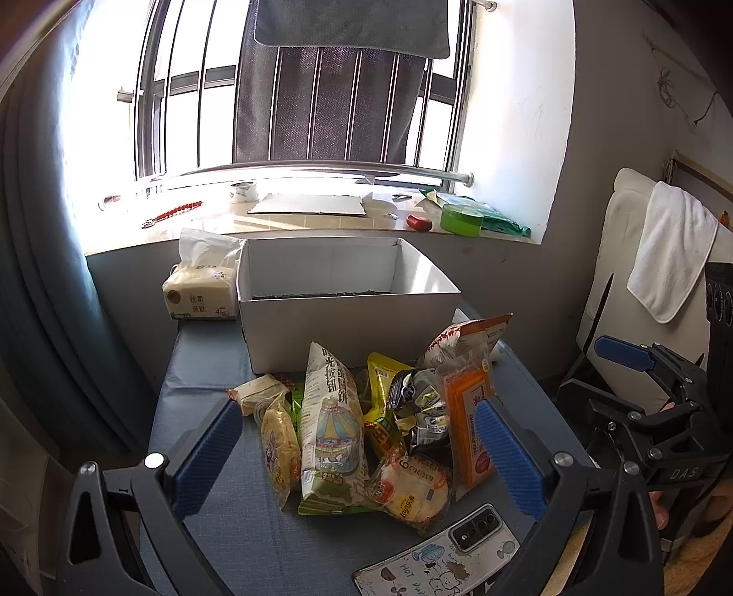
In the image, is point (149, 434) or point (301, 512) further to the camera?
point (149, 434)

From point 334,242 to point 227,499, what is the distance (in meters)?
0.422

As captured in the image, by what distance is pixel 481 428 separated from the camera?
10.0 cm

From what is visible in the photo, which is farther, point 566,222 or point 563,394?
point 566,222

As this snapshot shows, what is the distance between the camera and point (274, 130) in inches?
28.54

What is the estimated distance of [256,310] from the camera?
296 millimetres

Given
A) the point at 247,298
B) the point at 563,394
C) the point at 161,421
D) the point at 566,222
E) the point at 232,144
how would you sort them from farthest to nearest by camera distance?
the point at 232,144 → the point at 566,222 → the point at 247,298 → the point at 161,421 → the point at 563,394

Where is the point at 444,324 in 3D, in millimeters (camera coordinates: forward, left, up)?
(386, -117, -10)

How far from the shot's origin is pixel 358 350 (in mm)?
369

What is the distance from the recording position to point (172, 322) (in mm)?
531

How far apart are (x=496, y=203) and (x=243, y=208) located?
0.797 metres

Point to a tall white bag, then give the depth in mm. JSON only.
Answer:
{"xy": [332, 427], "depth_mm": 229}

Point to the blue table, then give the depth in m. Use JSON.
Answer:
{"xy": [202, 376], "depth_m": 0.343}

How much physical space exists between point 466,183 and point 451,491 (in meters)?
1.059

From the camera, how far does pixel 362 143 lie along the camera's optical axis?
0.816 m

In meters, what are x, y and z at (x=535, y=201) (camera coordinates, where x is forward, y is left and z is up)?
(0.660, -0.512, 0.340)

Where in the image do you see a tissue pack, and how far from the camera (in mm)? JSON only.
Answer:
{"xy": [202, 294], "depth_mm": 409}

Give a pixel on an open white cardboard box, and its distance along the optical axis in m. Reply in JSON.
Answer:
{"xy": [339, 317], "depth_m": 0.329}

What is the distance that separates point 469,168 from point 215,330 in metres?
1.033

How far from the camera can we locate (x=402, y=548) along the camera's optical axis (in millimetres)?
199

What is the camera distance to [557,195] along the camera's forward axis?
0.583m

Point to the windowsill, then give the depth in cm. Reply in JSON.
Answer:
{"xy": [321, 220], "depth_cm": 56.3}
